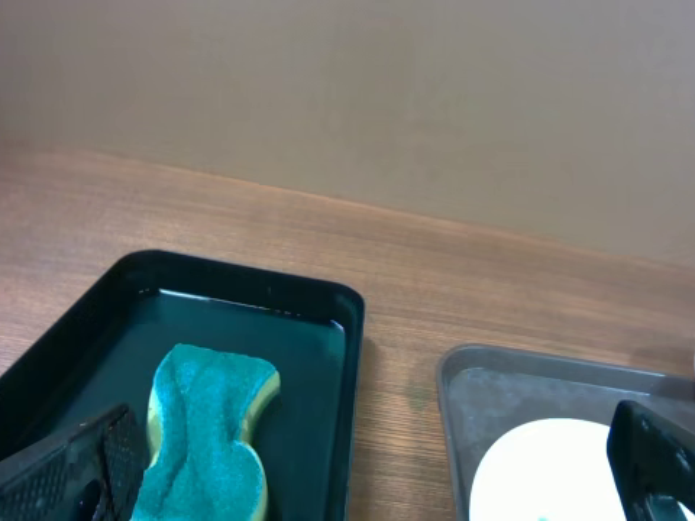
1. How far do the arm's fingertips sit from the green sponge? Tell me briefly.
Around 20.2 cm, I'd say.
